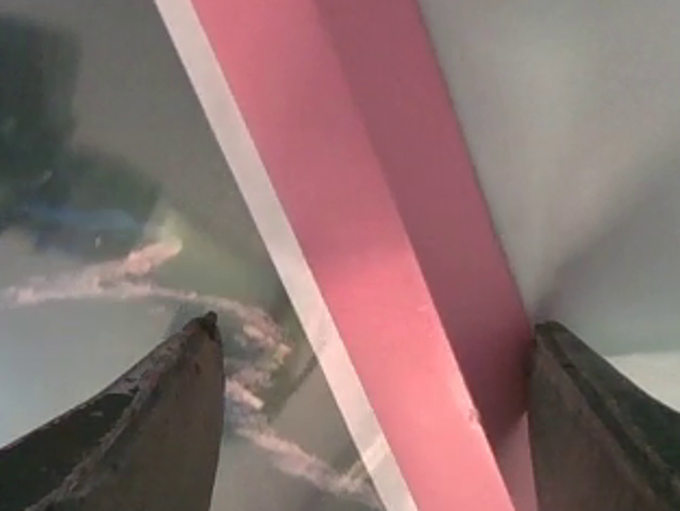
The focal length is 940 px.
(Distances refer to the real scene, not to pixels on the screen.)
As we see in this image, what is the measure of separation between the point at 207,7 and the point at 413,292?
0.173 ft

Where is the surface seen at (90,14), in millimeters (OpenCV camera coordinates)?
(-42, -41, 161)

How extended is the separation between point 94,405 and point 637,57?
7.8 cm

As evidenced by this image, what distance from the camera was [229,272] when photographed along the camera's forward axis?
177 millimetres

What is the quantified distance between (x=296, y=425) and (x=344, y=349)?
0.031 metres

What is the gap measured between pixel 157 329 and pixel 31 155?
0.044 meters

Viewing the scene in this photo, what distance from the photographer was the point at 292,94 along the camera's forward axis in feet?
0.451

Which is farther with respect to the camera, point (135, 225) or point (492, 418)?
point (135, 225)

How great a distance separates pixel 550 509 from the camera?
0.422 feet

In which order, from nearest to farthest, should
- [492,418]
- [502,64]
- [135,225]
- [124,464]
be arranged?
[124,464]
[502,64]
[492,418]
[135,225]

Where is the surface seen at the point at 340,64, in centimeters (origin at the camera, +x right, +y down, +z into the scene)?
(0.0, -2.7, 13.0)

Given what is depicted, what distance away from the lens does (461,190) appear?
138 millimetres

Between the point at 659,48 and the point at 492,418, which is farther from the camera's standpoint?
the point at 492,418

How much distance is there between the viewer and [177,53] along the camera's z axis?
155 millimetres

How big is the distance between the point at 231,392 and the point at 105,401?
0.086 metres

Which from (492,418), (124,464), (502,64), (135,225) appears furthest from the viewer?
(135,225)

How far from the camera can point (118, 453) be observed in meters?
0.093

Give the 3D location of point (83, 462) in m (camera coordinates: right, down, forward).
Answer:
(-0.024, 0.020, 0.091)

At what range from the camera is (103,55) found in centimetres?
16.4

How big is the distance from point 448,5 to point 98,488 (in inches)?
3.04

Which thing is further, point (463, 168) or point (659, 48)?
point (463, 168)

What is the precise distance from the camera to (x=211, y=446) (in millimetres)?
143

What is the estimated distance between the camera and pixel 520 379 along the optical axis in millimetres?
149
